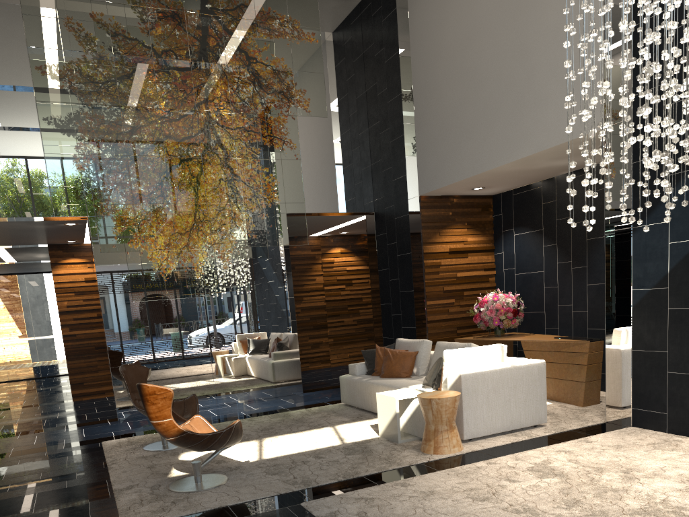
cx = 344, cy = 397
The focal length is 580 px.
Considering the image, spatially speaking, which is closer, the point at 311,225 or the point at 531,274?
the point at 531,274

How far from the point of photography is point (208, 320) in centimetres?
858

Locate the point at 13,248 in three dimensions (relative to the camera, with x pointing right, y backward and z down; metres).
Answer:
(-5.85, -10.25, -2.65)

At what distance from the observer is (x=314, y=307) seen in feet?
40.6

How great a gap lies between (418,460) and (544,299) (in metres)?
4.24

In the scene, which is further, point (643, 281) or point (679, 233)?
point (643, 281)

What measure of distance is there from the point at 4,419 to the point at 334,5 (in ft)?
26.9

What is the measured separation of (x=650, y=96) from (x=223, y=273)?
542cm

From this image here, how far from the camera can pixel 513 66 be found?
248 inches

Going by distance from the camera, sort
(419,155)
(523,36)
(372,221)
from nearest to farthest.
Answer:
(523,36) < (419,155) < (372,221)

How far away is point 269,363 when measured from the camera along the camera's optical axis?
905 centimetres

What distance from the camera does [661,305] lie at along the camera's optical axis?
5.12 m

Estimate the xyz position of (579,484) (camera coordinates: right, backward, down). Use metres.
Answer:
(1.67, -4.11, 0.61)

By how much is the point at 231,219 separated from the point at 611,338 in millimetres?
4891

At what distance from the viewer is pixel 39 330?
15709 mm

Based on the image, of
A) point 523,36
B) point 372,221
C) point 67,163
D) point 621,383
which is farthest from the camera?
point 372,221

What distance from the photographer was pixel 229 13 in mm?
7331

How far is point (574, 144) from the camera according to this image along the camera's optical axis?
5937 mm

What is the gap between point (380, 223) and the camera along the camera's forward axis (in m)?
9.37

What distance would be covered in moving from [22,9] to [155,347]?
413cm

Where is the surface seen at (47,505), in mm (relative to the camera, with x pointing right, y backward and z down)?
(-2378, -4645, 864)

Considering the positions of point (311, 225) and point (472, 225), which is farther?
point (311, 225)

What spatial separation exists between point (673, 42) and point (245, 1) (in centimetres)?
523
